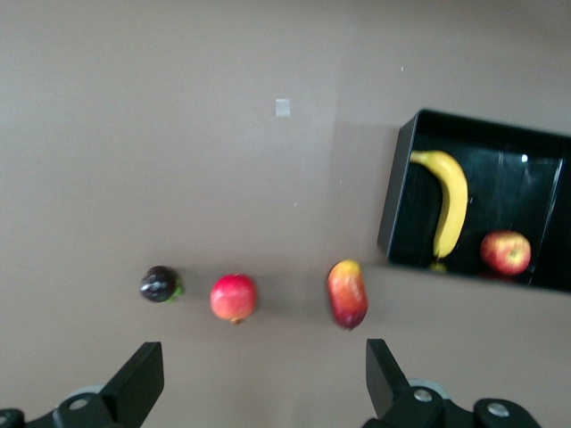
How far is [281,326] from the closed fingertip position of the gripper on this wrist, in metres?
0.499

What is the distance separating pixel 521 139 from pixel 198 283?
0.602 meters

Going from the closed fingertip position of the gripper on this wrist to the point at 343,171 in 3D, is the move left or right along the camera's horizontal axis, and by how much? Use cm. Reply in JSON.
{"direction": "right", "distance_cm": 10.7}

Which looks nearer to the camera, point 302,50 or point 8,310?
point 302,50

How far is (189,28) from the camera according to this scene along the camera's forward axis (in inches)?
22.74

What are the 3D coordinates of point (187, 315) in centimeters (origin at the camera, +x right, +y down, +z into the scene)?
(-18.6, 18.0, 63.8)

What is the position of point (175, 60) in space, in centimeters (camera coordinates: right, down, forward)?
(-19.2, -26.8, 58.3)

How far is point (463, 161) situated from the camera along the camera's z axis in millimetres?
612

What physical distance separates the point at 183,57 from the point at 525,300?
2.491 ft

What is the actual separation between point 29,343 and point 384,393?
0.754m

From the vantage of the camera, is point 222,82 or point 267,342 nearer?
point 222,82

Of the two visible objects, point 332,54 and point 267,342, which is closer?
point 332,54

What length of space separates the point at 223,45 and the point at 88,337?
1.913 ft

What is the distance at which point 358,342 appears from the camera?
2.128 feet

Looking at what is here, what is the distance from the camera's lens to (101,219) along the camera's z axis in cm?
61.5

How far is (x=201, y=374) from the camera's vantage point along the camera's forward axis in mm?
653

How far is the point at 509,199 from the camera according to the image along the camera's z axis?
0.621 metres

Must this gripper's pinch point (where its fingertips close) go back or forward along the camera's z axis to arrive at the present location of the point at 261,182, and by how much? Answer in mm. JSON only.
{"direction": "forward", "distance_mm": 445}

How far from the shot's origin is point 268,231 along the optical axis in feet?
2.036

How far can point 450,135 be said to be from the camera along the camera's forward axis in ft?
1.977

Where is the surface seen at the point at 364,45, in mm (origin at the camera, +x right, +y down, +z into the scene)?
(130, -293, 585)

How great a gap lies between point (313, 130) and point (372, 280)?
29.1 cm

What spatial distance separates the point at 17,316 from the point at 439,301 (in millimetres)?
784

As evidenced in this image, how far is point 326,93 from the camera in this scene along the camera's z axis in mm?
593

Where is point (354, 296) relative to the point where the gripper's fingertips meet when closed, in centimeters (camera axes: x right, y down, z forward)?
(12.3, 7.1, 42.2)
